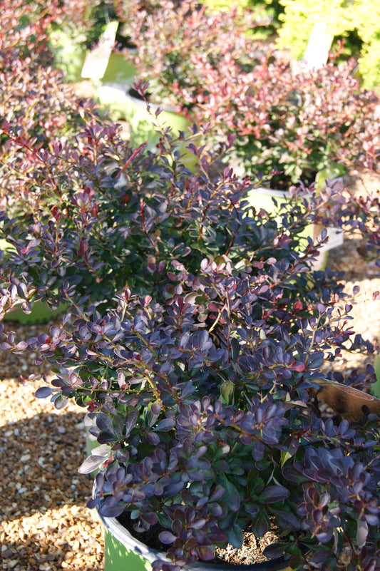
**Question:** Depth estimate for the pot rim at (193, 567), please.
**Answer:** I'd say 86.8cm.

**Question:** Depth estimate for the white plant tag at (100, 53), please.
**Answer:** I'd say 162.2cm.

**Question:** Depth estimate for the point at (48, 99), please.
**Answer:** I'd say 142.0cm.

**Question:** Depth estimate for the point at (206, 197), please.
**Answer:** I'd say 103.5cm.

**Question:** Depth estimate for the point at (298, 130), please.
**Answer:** I'd say 150.6cm.

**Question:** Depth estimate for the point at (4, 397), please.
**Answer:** I'd say 134.1cm.

